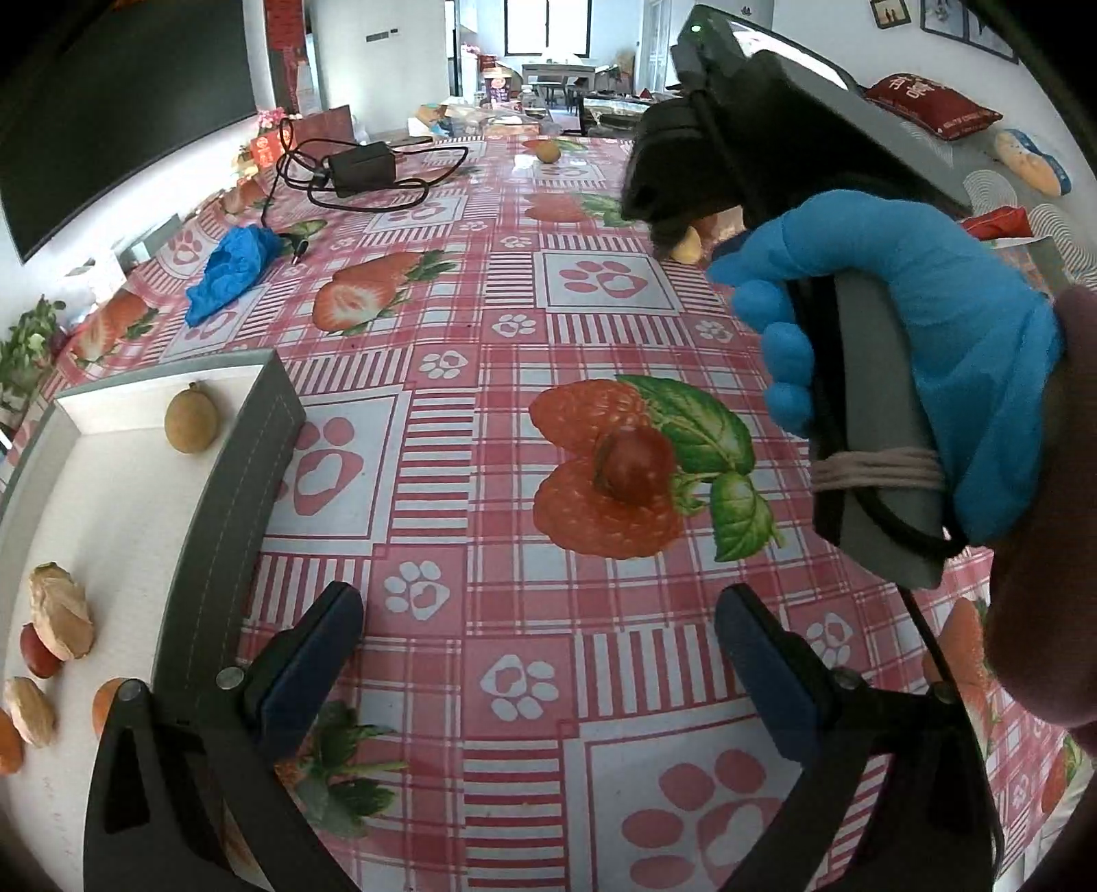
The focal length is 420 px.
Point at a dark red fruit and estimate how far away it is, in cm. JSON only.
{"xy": [631, 467], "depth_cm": 12.6}
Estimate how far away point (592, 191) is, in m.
0.311
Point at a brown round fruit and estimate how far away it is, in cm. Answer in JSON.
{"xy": [193, 426], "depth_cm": 12.7}
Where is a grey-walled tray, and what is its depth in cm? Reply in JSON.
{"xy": [227, 495], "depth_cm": 10.0}
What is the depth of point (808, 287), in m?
0.085
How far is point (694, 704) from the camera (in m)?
0.095
